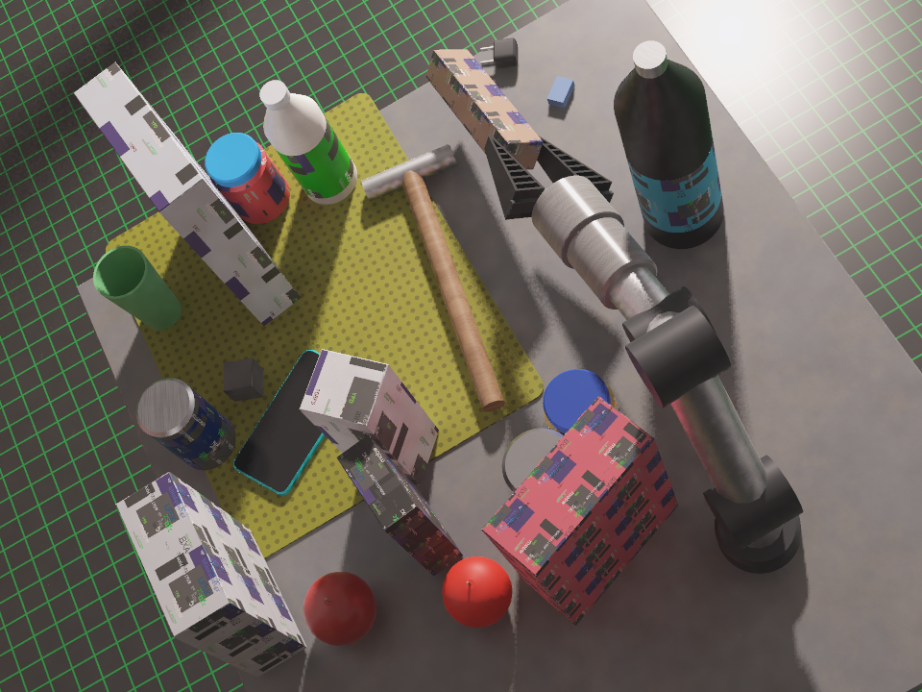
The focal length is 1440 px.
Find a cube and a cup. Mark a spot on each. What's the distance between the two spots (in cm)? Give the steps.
Cube: pixel (243, 380), depth ≈ 159.2 cm
Cup: pixel (149, 294), depth ≈ 160.4 cm
Gap across the image ≈ 14.3 cm
Depth gap = 160.4 - 159.2 = 1.2 cm
Straight-line distance = √(gap across the image² + depth gap²) = √(14.3² + 1.2²) = 14.4 cm
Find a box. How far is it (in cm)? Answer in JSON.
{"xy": [209, 577], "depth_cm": 131.9}
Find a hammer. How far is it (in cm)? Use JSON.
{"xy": [441, 261], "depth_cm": 160.0}
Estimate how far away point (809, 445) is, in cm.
145.1
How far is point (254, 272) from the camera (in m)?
1.564
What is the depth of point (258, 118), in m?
2.544
